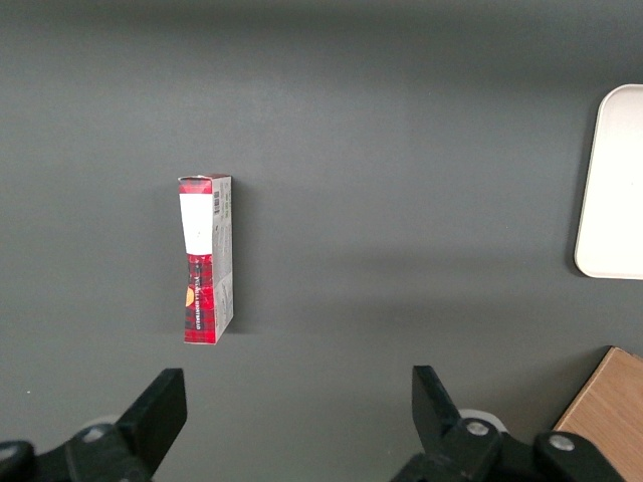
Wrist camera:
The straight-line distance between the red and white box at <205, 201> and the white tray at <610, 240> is 0.548 m.
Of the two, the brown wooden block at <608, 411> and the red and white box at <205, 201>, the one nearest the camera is the red and white box.
